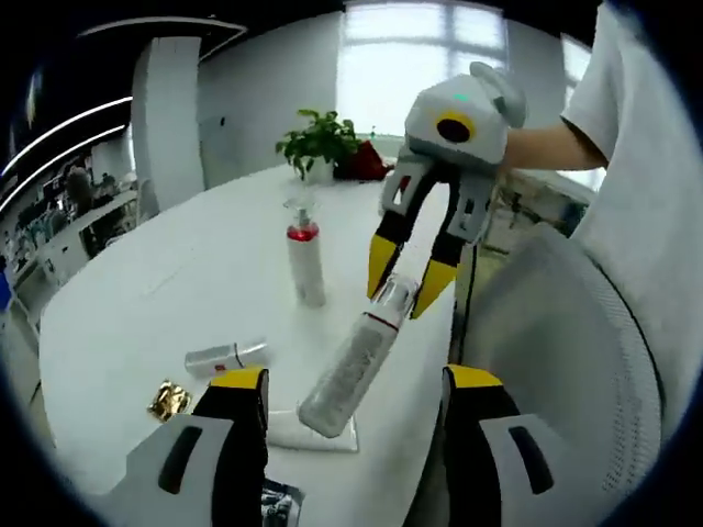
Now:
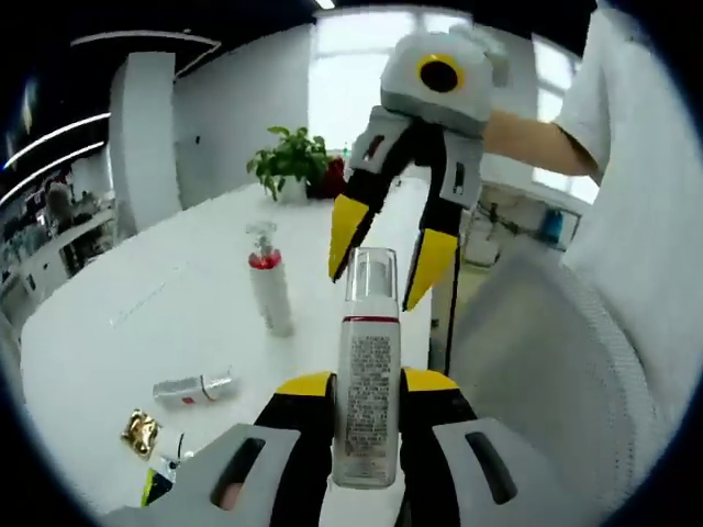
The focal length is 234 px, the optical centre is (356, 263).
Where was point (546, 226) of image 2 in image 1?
[566, 218]
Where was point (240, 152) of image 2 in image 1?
[267, 132]
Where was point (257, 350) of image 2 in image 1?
[288, 320]
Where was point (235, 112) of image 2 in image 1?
[260, 94]
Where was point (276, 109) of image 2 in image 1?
[304, 92]
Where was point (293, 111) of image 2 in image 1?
[323, 94]
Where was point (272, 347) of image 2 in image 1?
[303, 317]
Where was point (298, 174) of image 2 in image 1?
[327, 155]
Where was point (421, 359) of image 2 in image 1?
[443, 335]
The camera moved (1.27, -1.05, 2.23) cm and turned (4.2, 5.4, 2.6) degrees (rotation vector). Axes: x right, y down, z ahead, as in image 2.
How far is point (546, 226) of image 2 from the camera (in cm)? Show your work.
In image 1: (566, 218)
Lens distortion: too large to triangulate
Estimated depth ≈ 181.6 cm
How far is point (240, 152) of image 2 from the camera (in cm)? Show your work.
In image 1: (267, 132)
Lens distortion: too large to triangulate
Estimated depth ≈ 249.5 cm
